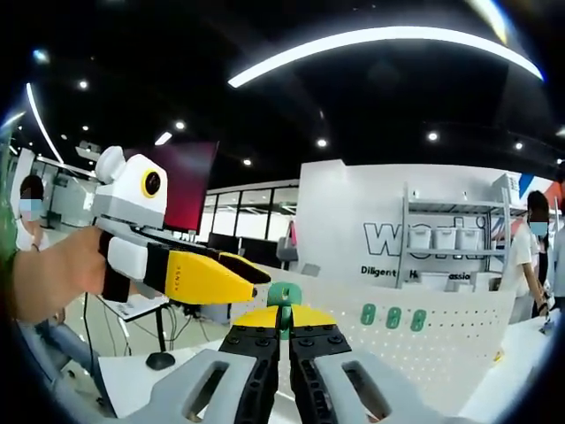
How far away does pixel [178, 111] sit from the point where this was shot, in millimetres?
2337 mm
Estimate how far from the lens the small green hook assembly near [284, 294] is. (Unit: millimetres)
123 mm
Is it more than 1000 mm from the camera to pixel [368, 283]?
yes
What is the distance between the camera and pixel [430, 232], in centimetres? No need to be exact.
159 cm
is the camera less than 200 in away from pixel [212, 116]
yes
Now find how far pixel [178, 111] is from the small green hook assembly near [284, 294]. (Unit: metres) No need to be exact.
3.24 m
